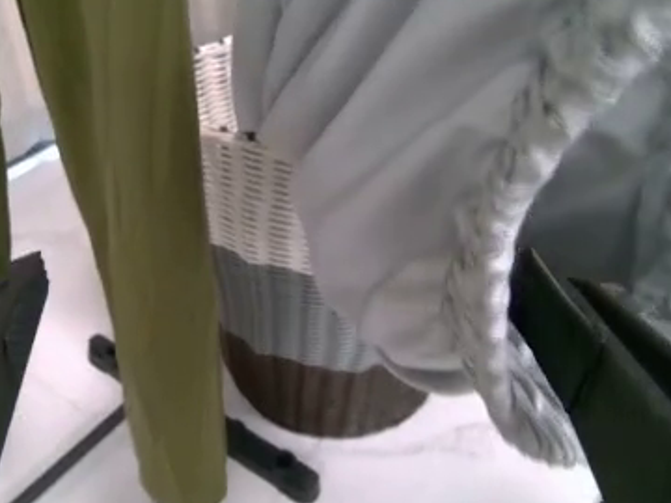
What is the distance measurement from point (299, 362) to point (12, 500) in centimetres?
40.4

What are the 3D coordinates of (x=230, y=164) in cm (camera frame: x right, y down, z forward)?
(-10.1, -8.2, 57.3)

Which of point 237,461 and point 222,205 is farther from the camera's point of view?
point 237,461

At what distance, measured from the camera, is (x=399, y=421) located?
87.2 centimetres

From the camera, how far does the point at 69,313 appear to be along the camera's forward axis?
3.098ft

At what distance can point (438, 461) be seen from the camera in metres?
0.848

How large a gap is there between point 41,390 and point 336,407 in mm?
431

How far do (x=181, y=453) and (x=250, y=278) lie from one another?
0.894 ft

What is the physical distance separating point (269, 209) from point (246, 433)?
0.365 m

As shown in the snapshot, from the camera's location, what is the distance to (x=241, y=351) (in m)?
0.770

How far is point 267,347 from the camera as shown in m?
0.724

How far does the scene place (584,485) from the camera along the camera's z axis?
86.0cm

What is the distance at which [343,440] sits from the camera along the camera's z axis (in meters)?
0.846

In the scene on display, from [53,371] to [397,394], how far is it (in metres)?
0.505

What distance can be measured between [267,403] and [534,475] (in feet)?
1.224

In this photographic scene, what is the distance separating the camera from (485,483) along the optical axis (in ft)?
2.741

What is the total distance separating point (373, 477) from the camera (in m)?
0.811

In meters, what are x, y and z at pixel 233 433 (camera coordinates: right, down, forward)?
(-0.138, 0.248, 0.804)

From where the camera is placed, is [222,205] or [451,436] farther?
[451,436]

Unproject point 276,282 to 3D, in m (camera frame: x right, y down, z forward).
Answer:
(-0.064, 0.033, 0.643)
